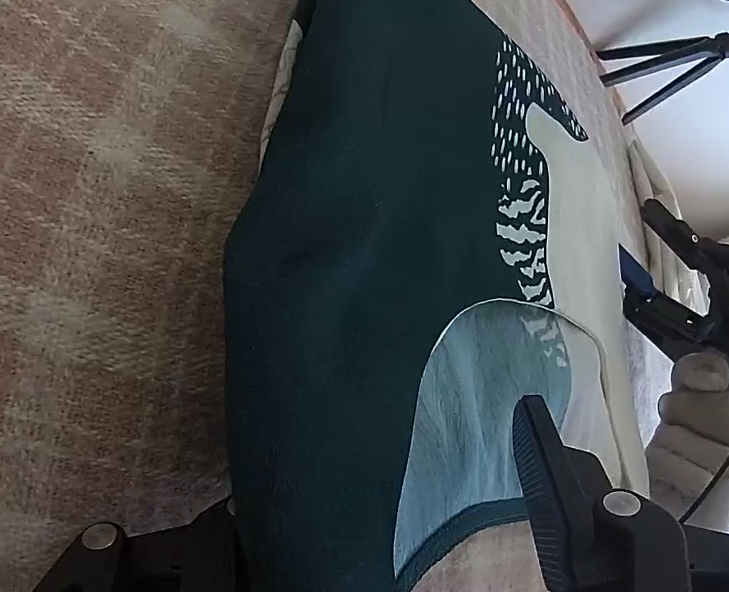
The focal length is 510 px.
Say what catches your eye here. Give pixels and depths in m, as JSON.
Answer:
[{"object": "garment", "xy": [358, 259], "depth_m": 0.112}]

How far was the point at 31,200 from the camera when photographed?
0.073 metres

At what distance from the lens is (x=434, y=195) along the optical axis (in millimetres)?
141

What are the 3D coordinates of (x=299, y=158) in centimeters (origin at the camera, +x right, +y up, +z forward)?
(-1.5, 3.0, 10.8)

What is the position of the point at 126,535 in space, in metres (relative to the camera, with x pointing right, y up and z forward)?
(-0.043, -0.042, 0.074)

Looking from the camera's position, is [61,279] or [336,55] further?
[336,55]

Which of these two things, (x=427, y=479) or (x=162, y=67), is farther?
(x=427, y=479)

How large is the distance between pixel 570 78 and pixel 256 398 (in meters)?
0.357

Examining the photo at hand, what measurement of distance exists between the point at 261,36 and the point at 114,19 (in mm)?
42

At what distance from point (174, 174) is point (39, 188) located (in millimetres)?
29

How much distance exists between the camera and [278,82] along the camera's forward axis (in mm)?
117

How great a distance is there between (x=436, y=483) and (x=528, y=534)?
66mm

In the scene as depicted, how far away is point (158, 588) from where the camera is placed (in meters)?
0.066

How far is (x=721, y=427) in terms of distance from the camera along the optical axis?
0.200m

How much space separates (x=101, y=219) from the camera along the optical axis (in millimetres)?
82

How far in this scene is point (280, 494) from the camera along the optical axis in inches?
3.17

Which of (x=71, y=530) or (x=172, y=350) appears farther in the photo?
(x=172, y=350)

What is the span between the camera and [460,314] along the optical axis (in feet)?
0.474
